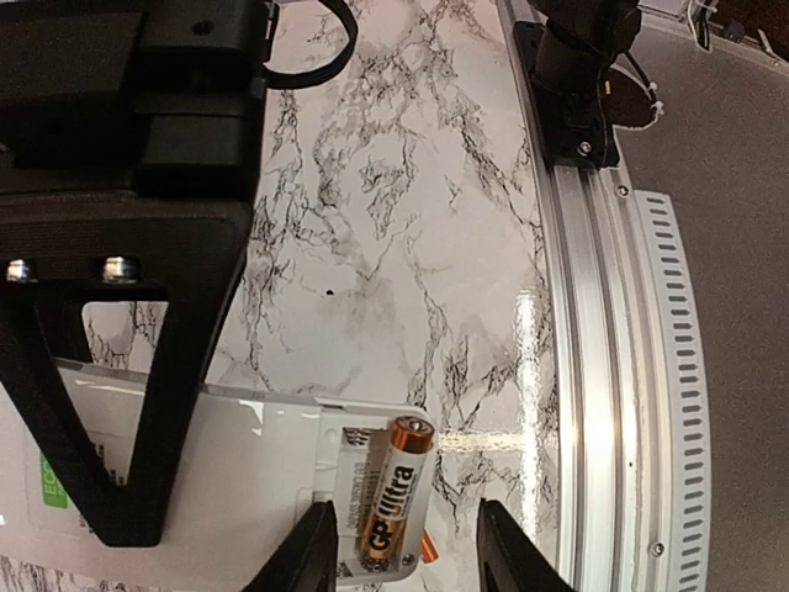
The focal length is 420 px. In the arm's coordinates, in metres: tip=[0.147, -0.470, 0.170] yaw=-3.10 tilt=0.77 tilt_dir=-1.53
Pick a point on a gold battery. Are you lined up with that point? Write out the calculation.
Gold battery: at (409, 444)
Going straight down, the gripper lands at: (407, 517)
Gap right in the picture ≈ 0.001 m
Gap up in the picture ≈ 0.020 m
Picture right, in the arm's axes = (cos(yaw), sin(yaw)) = (cos(-3.10), sin(-3.10)) = (-0.999, -0.042)
Picture up, in the arm's axes = (-sin(yaw), cos(yaw)) = (0.042, -0.999)
Move = gap right × picture right + gap up × picture up = 0.001 × (-0.999, -0.042) + 0.020 × (0.042, -0.999) = (0.000, -0.020) m
Target = tip + move = (0.147, -0.470) + (0.000, -0.020) = (0.147, -0.490) m
Length of the move = √(0.000² + (-0.020)²) = 0.02000 m
Lined up (within 0.02 m)? 0.02000 ≥ 0.02, so no
